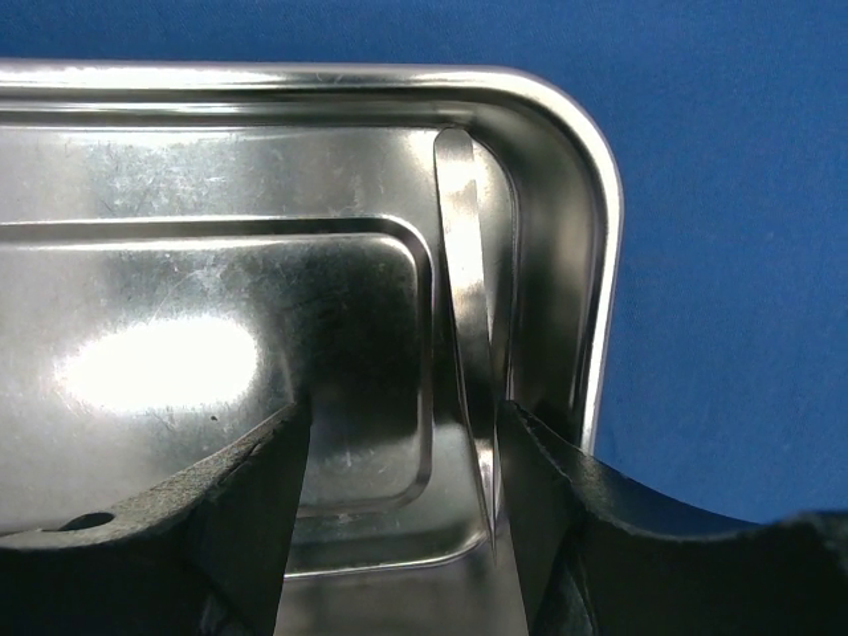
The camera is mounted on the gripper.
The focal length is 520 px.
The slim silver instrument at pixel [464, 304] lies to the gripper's right.
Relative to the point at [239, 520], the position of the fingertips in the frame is higher.
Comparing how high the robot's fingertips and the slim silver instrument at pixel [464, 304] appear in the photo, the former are lower.
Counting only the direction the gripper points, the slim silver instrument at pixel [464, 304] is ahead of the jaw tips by 0.6in.
